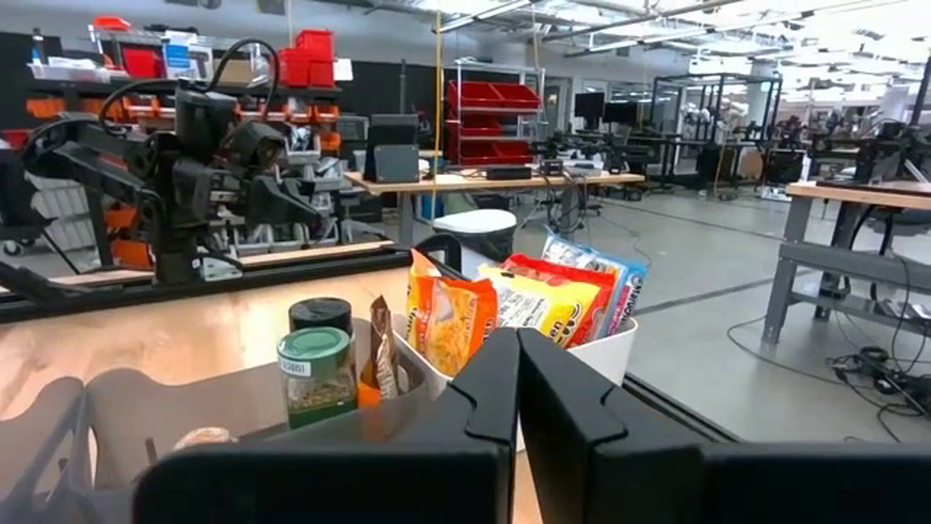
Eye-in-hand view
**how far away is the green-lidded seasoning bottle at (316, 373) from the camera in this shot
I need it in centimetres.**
Approximately 28.2 centimetres.

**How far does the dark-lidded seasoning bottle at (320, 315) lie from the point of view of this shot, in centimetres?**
Close to 31.2 centimetres.

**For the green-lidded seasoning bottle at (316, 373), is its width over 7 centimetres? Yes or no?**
No.

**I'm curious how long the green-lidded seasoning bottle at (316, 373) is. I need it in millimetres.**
Around 57 millimetres, longest side.

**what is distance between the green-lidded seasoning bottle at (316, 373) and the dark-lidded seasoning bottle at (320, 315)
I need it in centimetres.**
About 4.4 centimetres.

